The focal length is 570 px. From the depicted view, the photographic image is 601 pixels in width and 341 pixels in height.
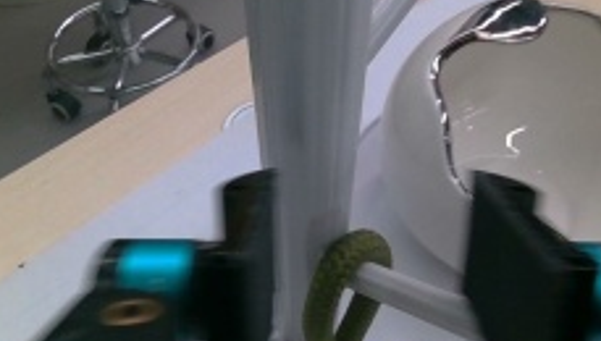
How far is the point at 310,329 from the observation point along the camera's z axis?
0.420 ft

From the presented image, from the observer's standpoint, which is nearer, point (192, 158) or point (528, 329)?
point (528, 329)

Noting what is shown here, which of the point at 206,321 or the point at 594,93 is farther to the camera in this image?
the point at 594,93

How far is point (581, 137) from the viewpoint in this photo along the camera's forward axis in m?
0.28

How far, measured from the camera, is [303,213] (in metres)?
0.10

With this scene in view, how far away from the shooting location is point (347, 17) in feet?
0.24

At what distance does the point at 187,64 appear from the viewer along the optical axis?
131.6 centimetres

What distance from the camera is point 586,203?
27.3 centimetres

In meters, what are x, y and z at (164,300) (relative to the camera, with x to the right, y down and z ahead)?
(-0.017, 0.016, 0.070)

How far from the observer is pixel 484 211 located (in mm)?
96

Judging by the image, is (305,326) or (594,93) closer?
(305,326)

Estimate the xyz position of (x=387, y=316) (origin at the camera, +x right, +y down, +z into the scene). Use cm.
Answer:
(4.0, 6.8, 26.2)

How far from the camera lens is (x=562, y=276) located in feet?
0.24

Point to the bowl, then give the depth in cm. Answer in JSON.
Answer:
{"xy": [549, 140], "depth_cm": 28.9}

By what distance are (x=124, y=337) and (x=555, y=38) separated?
0.872 feet

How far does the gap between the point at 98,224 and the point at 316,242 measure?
23.0 cm

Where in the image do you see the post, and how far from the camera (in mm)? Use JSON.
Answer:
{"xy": [308, 35], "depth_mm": 73}

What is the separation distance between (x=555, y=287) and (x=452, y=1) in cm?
41.0

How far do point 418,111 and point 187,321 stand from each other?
0.17 meters
